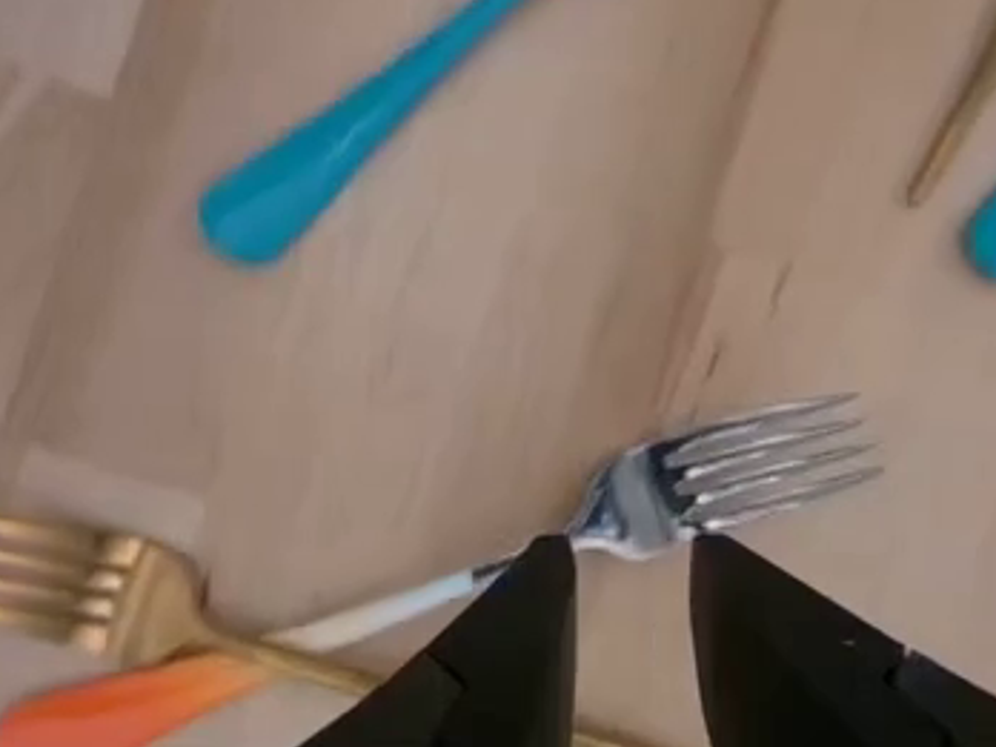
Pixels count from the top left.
Straight-line range from the fingertips to the blue handle near (273, 193): 139 mm.
Straight-line range from the fingertips to the gold fork near (90, 588): 149 mm.
Straight-line range from the fingertips to the silver-tined fork near (771, 459): 124 mm.
